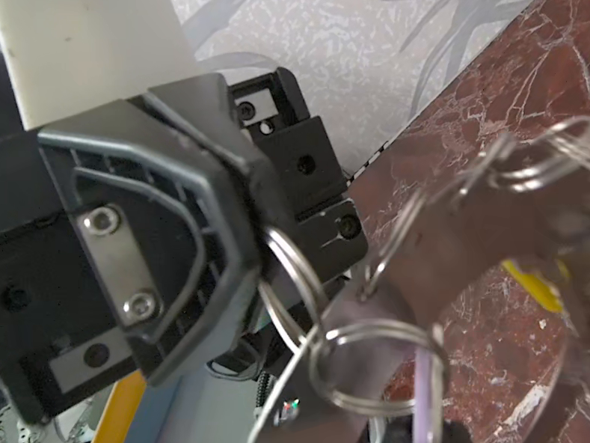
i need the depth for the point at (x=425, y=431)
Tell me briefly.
Estimated at 3.4 inches.
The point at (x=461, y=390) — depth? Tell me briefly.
About 15.1 inches.
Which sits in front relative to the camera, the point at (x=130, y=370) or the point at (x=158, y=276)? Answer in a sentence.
It's the point at (x=158, y=276).
